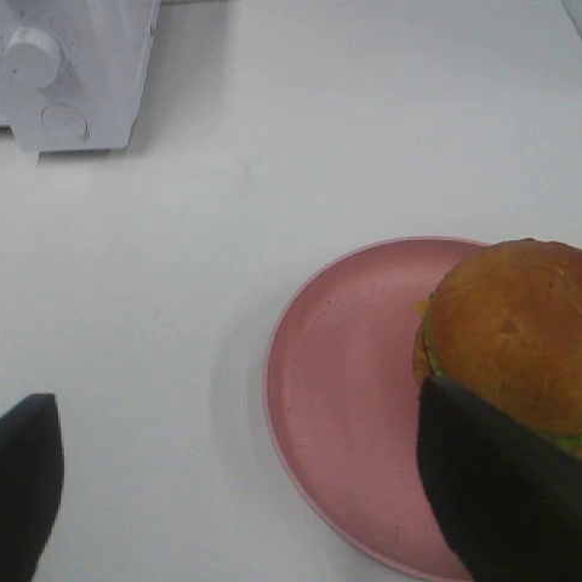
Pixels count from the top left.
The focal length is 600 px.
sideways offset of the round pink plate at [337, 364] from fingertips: 0.07 m to the right
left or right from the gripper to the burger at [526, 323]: Right
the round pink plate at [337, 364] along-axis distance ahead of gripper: 0.23 m
